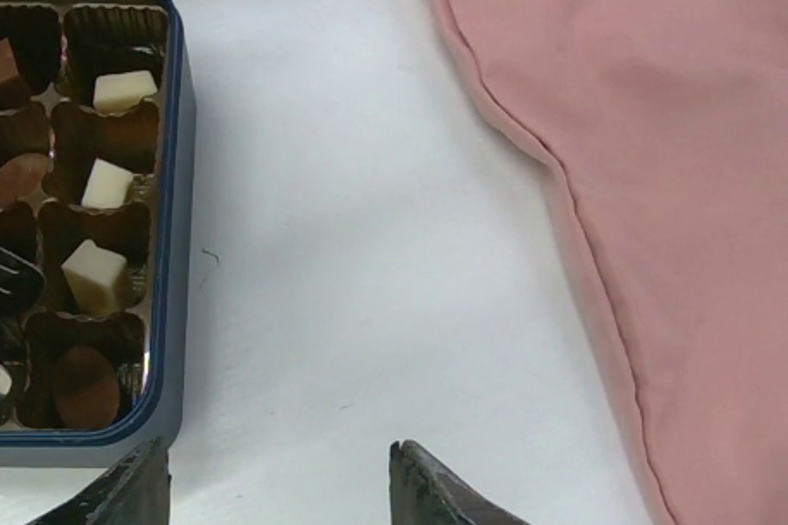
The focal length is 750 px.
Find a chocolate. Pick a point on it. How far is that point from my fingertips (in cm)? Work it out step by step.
Where the fingertips would meet: at (277, 454), depth ~ 15.0 cm
Chocolate: at (83, 376), depth ~ 27.8 cm
Forward = object depth - fingertip depth = 27.8 - 15.0 = 12.8 cm
Right of the fingertips ~ -7.4 cm
Down from the fingertips ~ -1.5 cm
Total distance = sqrt(forward**2 + right**2 + down**2) = sqrt(12.8**2 + (-7.4)**2 + (-1.5)**2) = 14.9 cm
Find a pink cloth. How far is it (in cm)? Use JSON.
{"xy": [757, 100], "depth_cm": 30.0}
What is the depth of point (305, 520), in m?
0.288
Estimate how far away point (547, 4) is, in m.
0.322
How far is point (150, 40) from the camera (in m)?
0.306
